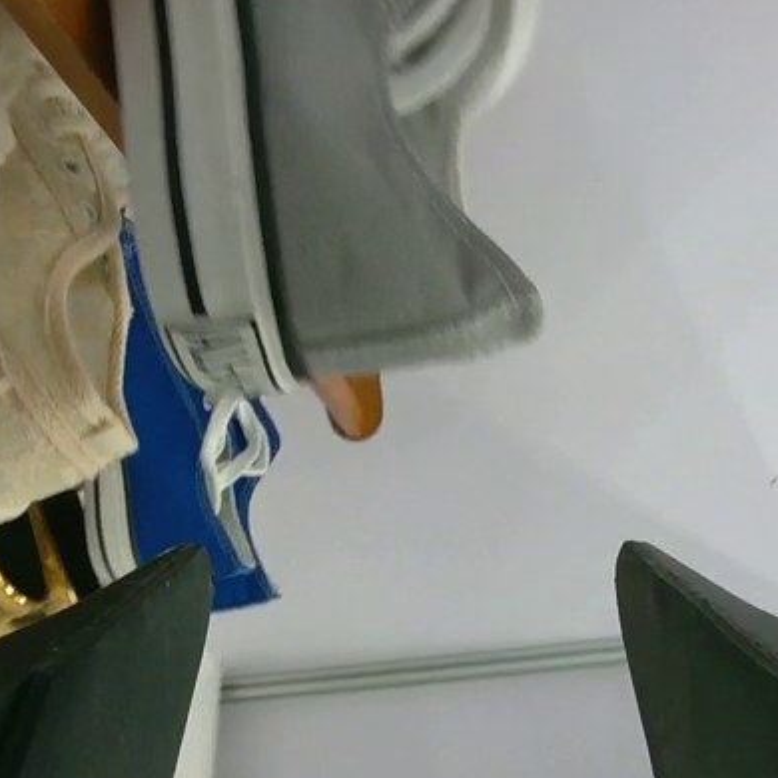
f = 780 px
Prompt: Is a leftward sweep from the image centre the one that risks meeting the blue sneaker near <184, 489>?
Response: yes

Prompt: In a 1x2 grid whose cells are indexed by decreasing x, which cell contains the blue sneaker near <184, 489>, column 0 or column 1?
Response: column 1

